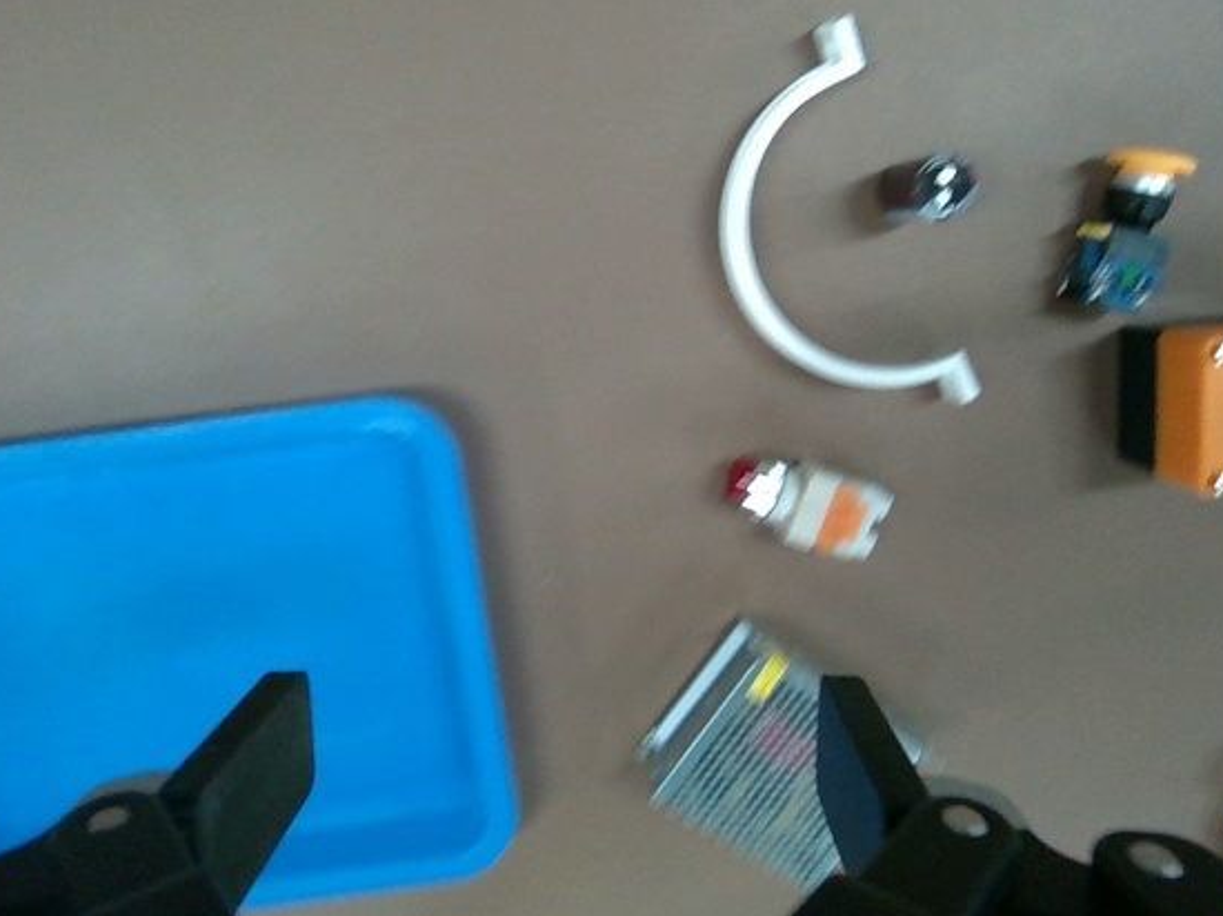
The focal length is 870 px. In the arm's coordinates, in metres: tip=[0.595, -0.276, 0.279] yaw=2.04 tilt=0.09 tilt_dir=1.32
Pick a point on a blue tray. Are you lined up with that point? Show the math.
Blue tray: pixel (105, 585)
Where the gripper would land: (560, 435)
Gap right in the picture: about -0.237 m
Gap up in the picture: about -0.072 m
Picture right, in the arm's axes = (cos(yaw), sin(yaw)) = (cos(2.04), sin(2.04)) = (-0.452, 0.892)
Picture up, in the arm's axes = (-sin(yaw), cos(yaw)) = (-0.892, -0.452)
Move = gap right * picture right + gap up * picture up = -0.237 * (-0.452, 0.892) + (-0.072) * (-0.892, -0.452) = (0.171, -0.179) m
Target = tip + move = (0.595, -0.276) + (0.171, -0.179) = (0.766, -0.455) m
Distance to move = sqrt(0.171^2 + (-0.179)^2) = 0.248 m
Lined up (within 0.02 m)? 0.248 >= 0.02, so no
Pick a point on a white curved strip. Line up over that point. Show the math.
White curved strip: pixel (841, 52)
Where the gripper would land: (560, 435)
Gap right in the picture: about 0.138 m
Gap up in the picture: about 0.183 m
Picture right, in the arm's axes = (cos(yaw), sin(yaw)) = (cos(2.04), sin(2.04)) = (-0.452, 0.892)
Picture up, in the arm's axes = (-sin(yaw), cos(yaw)) = (-0.892, -0.452)
Move = gap right * picture right + gap up * picture up = 0.138 * (-0.452, 0.892) + 0.183 * (-0.892, -0.452) = (-0.226, 0.040) m
Target = tip + move = (0.595, -0.276) + (-0.226, 0.040) = (0.369, -0.236) m
Distance to move = sqrt((-0.226)^2 + 0.040^2) = 0.230 m
Lined up before moving (within 0.02 m)? 0.230 >= 0.02, so no
